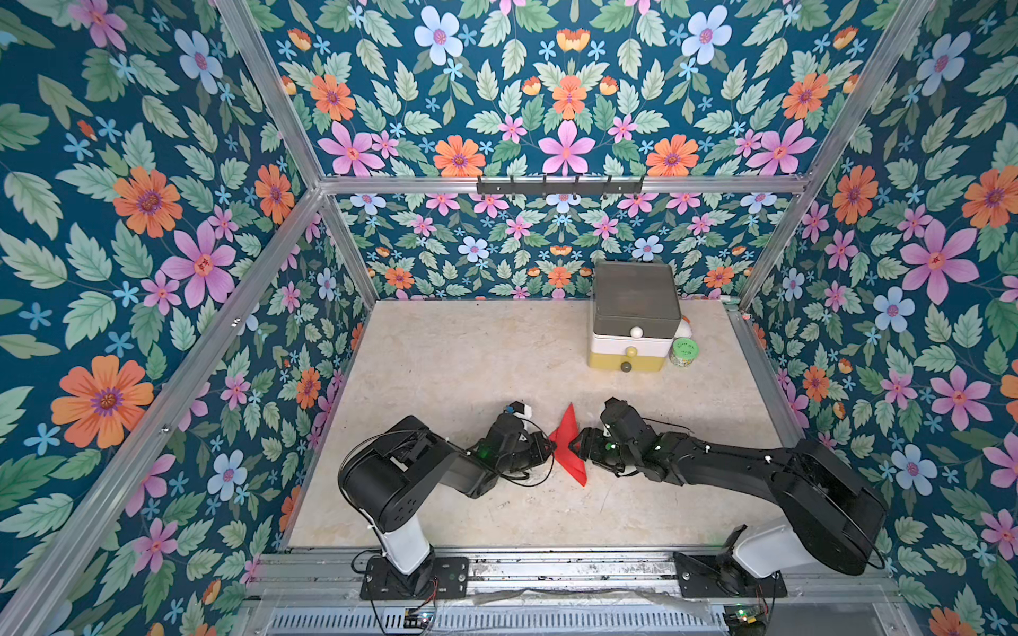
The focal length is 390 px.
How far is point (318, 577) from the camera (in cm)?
76.4
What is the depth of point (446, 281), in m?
1.208
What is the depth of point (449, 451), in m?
0.516
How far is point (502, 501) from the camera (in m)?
0.849
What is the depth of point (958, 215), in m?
0.631
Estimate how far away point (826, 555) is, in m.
0.455
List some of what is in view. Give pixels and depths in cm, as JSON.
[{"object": "white orange object behind cabinet", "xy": [685, 329], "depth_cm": 109.5}, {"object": "green lidded jar", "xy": [684, 351], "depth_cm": 104.5}, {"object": "small three-drawer cabinet", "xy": [635, 312], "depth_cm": 91.8}, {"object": "black hook rail", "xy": [511, 187], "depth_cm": 94.6}]
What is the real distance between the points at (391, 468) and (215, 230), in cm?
54.7
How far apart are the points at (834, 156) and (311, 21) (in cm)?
111.2
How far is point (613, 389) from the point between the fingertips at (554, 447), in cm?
22.7
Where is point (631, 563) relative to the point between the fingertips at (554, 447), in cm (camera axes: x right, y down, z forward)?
14.7, 19.0, -14.9
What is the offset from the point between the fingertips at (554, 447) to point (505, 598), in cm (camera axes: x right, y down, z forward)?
-10.1, 23.0, -19.2
